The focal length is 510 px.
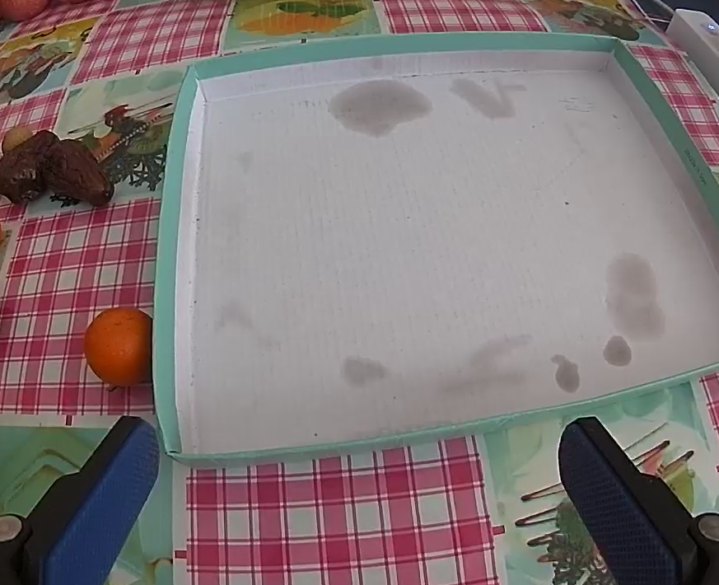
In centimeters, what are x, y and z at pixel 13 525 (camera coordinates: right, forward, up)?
(-5.7, 6.3, -3.9)

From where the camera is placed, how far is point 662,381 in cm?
19.1

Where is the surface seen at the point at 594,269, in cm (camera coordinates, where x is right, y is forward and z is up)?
(11.7, 23.4, 1.1)

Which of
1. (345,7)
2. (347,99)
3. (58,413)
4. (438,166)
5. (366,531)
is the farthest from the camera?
(345,7)

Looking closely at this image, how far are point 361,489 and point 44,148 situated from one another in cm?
26.9

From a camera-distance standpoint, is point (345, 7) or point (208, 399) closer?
point (208, 399)

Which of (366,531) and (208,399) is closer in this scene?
(366,531)

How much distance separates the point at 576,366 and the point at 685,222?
122 millimetres

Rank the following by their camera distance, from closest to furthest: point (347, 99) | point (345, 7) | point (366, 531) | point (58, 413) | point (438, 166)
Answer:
point (366, 531) → point (58, 413) → point (438, 166) → point (347, 99) → point (345, 7)

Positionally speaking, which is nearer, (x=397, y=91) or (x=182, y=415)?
(x=182, y=415)

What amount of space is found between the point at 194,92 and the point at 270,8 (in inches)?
5.17

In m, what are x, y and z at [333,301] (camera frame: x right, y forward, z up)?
(-0.012, 0.229, -0.004)

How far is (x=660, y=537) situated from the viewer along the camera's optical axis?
6.4cm

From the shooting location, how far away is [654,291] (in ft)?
0.75

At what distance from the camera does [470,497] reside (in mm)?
187

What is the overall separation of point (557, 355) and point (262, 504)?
0.466 ft

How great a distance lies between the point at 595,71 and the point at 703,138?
93 millimetres

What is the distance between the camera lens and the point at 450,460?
196 millimetres

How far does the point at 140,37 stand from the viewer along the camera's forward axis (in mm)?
338

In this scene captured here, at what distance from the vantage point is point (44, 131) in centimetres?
27.2

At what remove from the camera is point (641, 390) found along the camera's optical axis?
0.19 m

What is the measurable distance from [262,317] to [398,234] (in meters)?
0.08

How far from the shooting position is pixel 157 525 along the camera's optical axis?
7.15 inches
